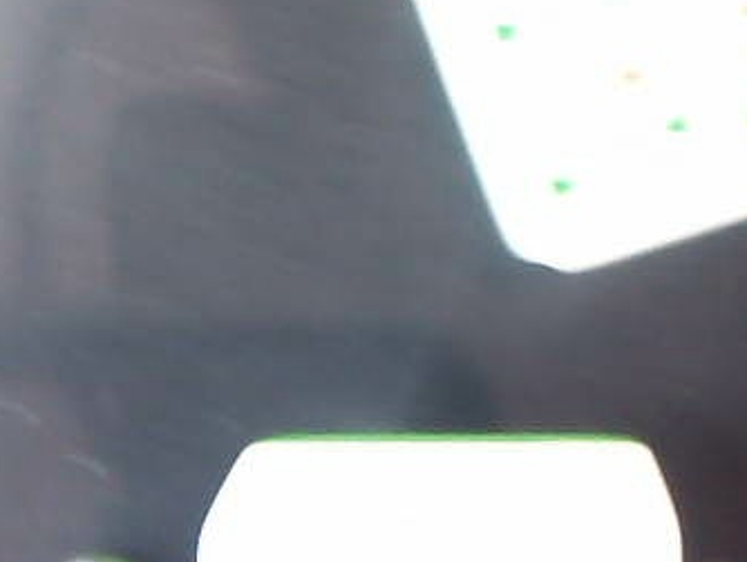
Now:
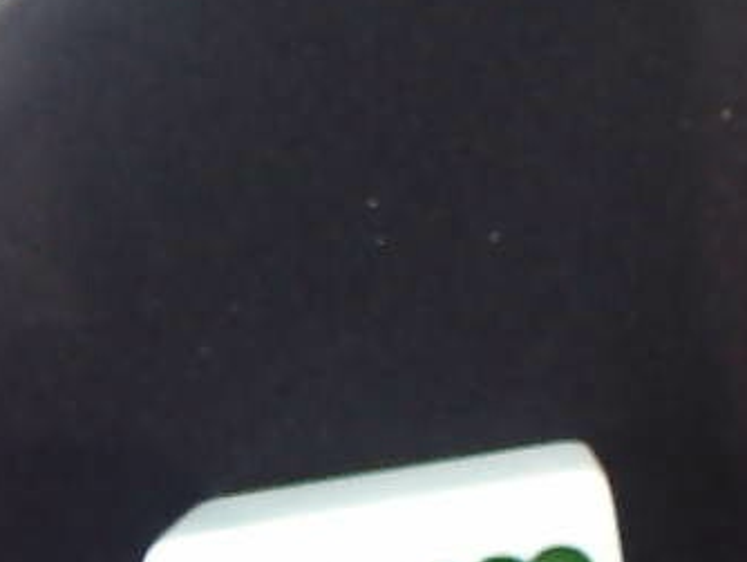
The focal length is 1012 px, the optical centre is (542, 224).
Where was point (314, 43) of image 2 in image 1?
out of view
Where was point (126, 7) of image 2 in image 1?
out of view
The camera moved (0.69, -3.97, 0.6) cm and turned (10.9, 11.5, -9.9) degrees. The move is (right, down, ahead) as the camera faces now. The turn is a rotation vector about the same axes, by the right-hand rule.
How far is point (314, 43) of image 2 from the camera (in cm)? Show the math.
Same point in image 1: out of view, so can't triangulate
Depth ≈ 11.5 cm
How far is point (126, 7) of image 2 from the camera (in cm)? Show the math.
Same point in image 1: out of view, so can't triangulate
Depth ≈ 11.4 cm
